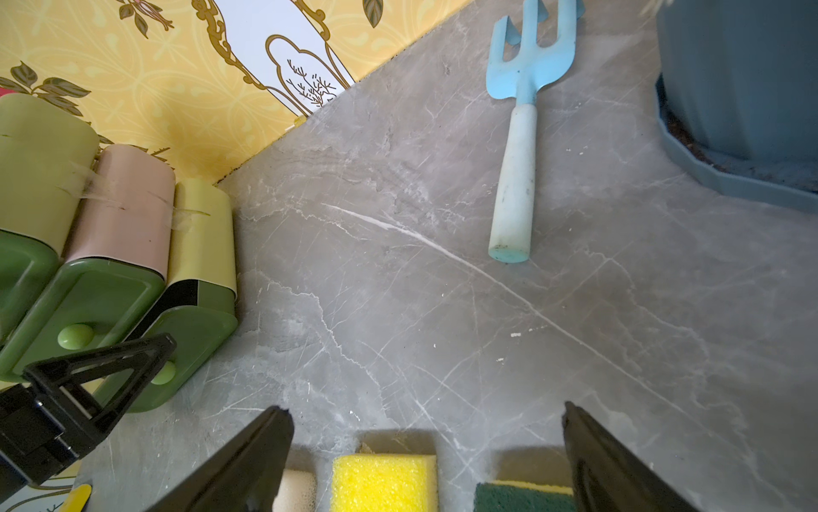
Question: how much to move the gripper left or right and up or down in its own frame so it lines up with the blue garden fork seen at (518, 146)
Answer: right by 6.7 centimetres, up by 6.3 centimetres

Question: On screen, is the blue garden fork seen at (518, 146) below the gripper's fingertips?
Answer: no

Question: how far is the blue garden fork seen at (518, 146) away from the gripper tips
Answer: 17.2 centimetres

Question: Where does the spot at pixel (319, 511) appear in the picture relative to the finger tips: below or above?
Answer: below

